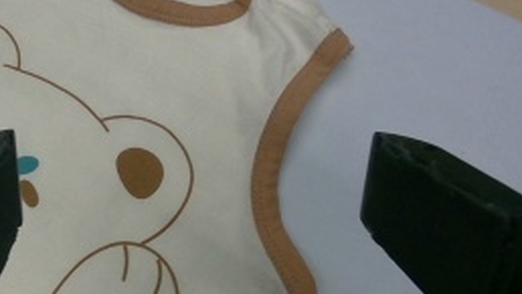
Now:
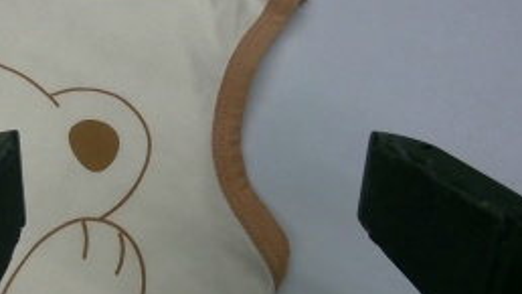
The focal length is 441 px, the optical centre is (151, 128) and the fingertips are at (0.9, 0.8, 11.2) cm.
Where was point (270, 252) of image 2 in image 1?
out of view
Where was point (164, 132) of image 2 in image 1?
[207, 168]
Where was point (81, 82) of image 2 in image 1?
[131, 110]
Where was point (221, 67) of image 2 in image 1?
[265, 112]
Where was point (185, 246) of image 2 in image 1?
[218, 279]
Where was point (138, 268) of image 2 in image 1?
out of view
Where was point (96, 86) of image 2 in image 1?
[144, 115]
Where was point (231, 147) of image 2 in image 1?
[268, 189]
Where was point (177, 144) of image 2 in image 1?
[217, 181]
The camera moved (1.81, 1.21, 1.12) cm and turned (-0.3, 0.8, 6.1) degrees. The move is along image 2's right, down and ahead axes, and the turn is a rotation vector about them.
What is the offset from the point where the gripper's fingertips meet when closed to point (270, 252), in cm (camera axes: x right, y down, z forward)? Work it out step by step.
In image 1: out of view, so can't triangulate
Estimated depth ≈ 16.2 cm
Right of the camera = (x − centre x) × depth ÷ focal length = (270 − 151) × 16.2 ÷ 441 = 4.4 cm
Down from the camera = (y − centre y) × depth ÷ focal length = (252 − 128) × 16.2 ÷ 441 = 4.6 cm
From the fingertips = (right, down, depth) − fingertips = (4.4, 4.6, 16.2) − (0.9, 0.8, 11.2) = (3.5, 3.8, 5.0) cm
Would closing now pinch that exact spot? no
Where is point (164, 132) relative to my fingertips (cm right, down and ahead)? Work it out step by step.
In image 1: (207, 168)
Lens distortion: small
Corrected for the turn = (207, 168) rotated by (0.3, -0.8, -6.1) degrees = (205, 160)
Shift in x = 205 − 164 = 41 px
Pixels from centre = 205 − 151 = 54 px
Depth = (focal length × move right − pixels from centre × move ahead) ÷ shift = (441 × 1.81 − 54 × 1.12) ÷ 41 = (798.21 − 60.48) ÷ 41 = 737.73 ÷ 41 = 18.0 cm
Right of the camera = (x − centre x) × depth ÷ focal length = (164 − 151) × 18.0 ÷ 441 = 0.5 cm
Down from the camera = (y − centre y) × depth ÷ focal length = (132 − 128) × 18.0 ÷ 441 = 0.2 cm
From the fingertips = (right, down, depth) − fingertips = (0.5, 0.2, 18.0) − (0.9, 0.8, 11.2) = (-0.4, -0.6, 6.8) cm
Would closing now pinch that exact spot? no
